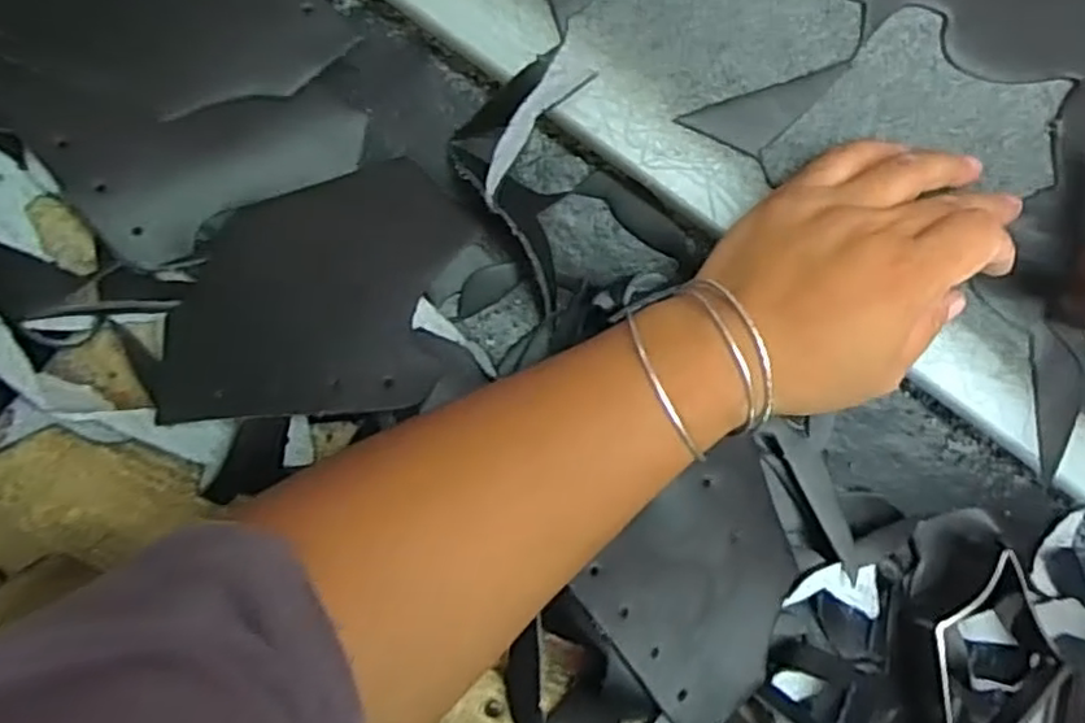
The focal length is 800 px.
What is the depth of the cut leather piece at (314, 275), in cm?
33.1
